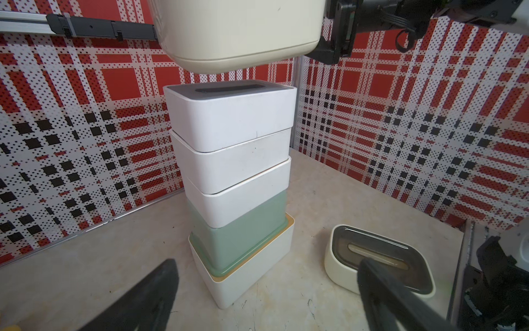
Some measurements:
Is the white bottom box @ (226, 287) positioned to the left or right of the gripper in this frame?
My answer: left.
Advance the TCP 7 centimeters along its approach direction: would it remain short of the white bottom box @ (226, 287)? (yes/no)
Yes
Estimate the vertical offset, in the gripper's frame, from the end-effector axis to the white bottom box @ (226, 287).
Move 25.2 centimeters down.
